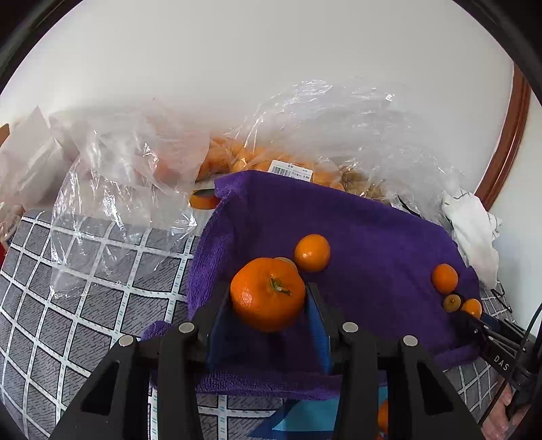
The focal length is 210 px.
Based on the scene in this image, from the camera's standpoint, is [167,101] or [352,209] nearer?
[352,209]

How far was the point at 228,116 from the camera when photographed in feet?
0.97

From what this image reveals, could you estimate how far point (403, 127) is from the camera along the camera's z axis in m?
0.29

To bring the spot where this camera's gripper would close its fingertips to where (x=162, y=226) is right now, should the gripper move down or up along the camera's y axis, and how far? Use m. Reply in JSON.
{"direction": "up", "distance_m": 0.042}

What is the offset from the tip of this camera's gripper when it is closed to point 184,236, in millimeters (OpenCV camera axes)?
(-76, -33, 49)

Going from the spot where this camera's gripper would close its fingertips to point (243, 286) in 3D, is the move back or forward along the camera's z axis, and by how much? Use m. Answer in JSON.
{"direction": "back", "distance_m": 0.031}

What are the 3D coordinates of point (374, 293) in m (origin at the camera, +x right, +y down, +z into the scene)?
(0.104, 0.057, 0.179)

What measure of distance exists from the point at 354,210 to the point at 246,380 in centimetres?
22.2

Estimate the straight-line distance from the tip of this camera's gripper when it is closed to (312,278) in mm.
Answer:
62

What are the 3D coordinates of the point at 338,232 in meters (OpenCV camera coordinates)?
(0.082, -0.003, 0.232)

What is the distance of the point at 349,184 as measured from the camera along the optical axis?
0.968ft

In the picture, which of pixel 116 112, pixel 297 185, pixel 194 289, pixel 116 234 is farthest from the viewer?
pixel 116 112

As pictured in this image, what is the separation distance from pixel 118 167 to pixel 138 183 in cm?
3.6

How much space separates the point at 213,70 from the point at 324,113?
18.9cm

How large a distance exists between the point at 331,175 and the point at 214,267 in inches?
8.69

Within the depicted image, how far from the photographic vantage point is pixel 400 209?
0.27 metres

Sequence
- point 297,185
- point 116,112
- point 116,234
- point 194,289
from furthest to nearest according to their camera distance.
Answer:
1. point 116,112
2. point 297,185
3. point 116,234
4. point 194,289

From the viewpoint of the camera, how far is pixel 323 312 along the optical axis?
84mm

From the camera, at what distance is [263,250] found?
0.620ft

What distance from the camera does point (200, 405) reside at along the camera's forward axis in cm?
9.3

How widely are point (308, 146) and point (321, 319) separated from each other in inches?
10.67

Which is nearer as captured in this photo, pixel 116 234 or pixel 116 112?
pixel 116 234

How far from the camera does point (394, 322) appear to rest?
0.16 metres

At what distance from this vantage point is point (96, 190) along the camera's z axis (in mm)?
158

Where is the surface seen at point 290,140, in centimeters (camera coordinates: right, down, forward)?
(3.2, -13.8, 28.1)

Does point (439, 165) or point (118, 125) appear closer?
point (118, 125)

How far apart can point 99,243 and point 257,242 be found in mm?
155
